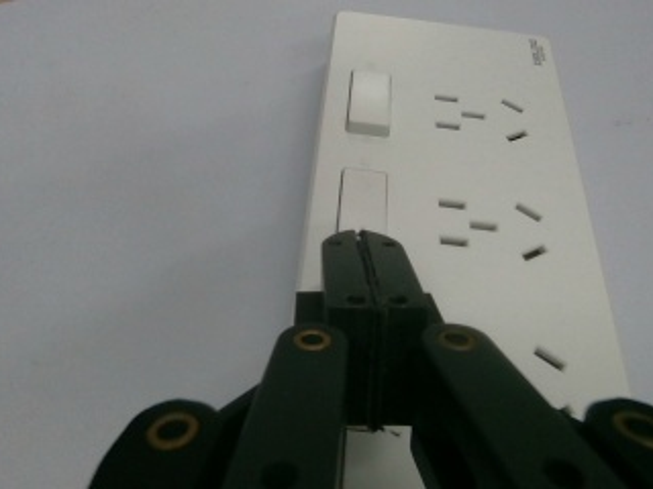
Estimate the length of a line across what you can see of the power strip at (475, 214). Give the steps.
True size ≈ 8.5 cm
Edges: (310, 193), (591, 230)
Size in the image = √((591 − 310)² + (230 − 193)²) = 283 px
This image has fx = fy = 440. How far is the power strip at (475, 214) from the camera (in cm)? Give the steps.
Depth = focal length × true size ÷ size in the image = 440 × 8.5 ÷ 283 = 13.2 cm
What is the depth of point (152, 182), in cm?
15.9
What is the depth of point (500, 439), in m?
0.05
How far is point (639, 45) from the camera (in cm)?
21.3
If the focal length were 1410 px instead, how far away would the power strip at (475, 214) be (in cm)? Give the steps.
Depth = focal length × true size ÷ size in the image = 1410 × 8.5 ÷ 283 = 42.3 cm
